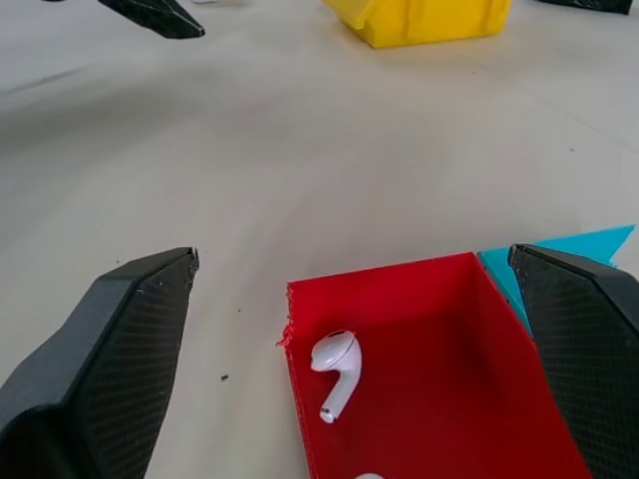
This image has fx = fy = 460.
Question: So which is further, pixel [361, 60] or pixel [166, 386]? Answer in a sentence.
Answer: Of pixel [361, 60] and pixel [166, 386], the one with the larger depth is pixel [361, 60].

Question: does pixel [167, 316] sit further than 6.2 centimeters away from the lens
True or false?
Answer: true

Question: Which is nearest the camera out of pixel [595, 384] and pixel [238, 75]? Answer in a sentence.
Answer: Of pixel [238, 75] and pixel [595, 384], the one nearer the lens is pixel [595, 384].

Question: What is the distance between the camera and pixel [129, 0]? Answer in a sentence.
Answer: The camera depth at pixel [129, 0] is 28.9 centimeters.

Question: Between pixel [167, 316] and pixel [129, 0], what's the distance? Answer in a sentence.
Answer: The actual distance between pixel [167, 316] and pixel [129, 0] is close to 27.8 centimeters.

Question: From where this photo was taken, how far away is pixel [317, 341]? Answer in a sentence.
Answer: The distance between the lens and pixel [317, 341] is 18.7 centimeters.

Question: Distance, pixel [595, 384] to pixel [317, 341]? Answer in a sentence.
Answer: The estimated distance from pixel [317, 341] to pixel [595, 384] is 12.6 centimeters.

